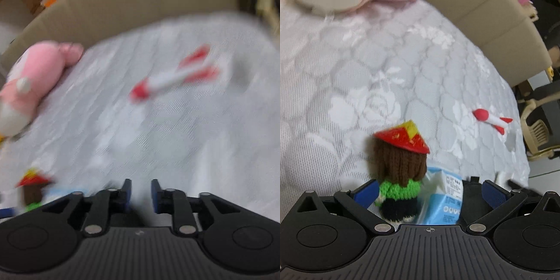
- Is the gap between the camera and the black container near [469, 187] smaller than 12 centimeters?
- Nope.
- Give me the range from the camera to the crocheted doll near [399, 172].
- About 17.4 centimeters.
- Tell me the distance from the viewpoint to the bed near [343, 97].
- About 20.2 centimeters.
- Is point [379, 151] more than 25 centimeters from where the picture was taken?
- Nope.
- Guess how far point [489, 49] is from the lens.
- About 65.6 centimeters.
